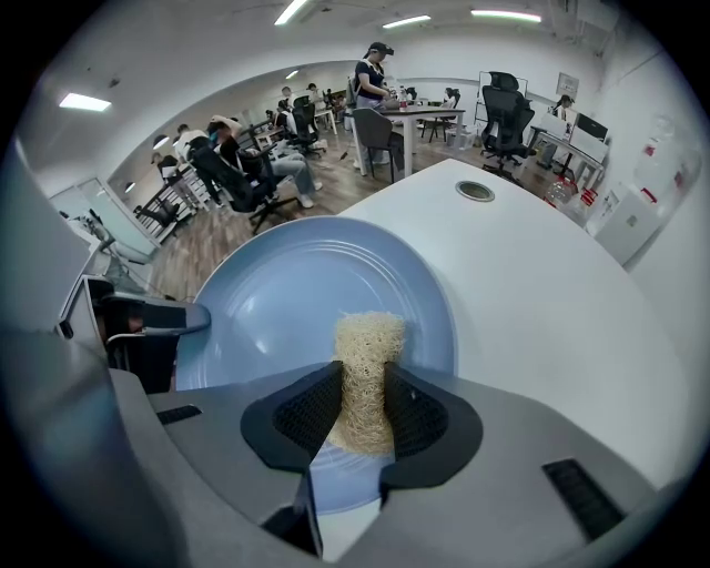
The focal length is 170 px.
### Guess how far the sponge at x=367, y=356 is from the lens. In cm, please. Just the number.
10.3

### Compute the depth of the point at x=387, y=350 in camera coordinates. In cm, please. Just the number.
10.4

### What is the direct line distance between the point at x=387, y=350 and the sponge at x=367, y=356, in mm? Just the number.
14

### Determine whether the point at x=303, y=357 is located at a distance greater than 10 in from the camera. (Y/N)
N.

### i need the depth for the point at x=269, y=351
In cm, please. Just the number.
14.1

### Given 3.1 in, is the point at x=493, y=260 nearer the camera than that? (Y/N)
N.

